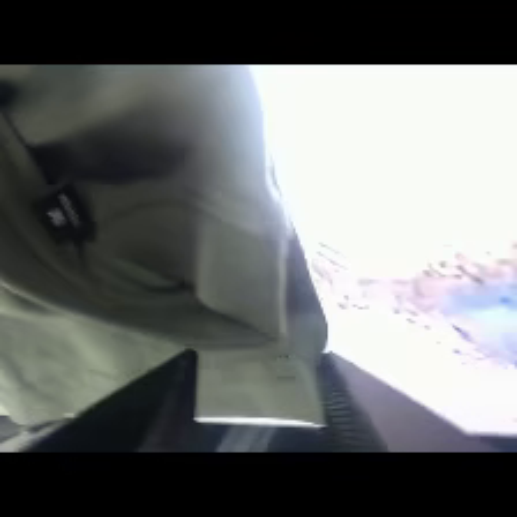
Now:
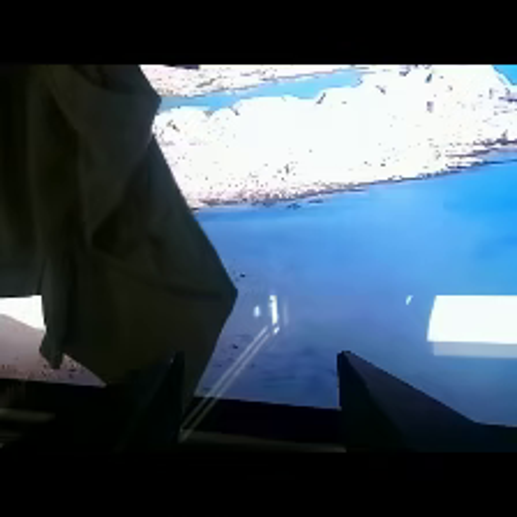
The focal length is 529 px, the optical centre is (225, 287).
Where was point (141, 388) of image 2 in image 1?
on the gripper
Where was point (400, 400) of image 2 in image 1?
on the gripper
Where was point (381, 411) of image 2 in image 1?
on the gripper
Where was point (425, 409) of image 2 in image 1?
on the gripper
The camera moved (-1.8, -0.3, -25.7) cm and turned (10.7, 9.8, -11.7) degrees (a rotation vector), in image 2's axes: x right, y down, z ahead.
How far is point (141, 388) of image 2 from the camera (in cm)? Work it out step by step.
Match in image 1: it moves with the camera, so can't triangulate
Depth ≈ 13.2 cm
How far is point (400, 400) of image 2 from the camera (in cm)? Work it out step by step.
Match in image 1: it moves with the camera, so can't triangulate
Depth ≈ 12.6 cm
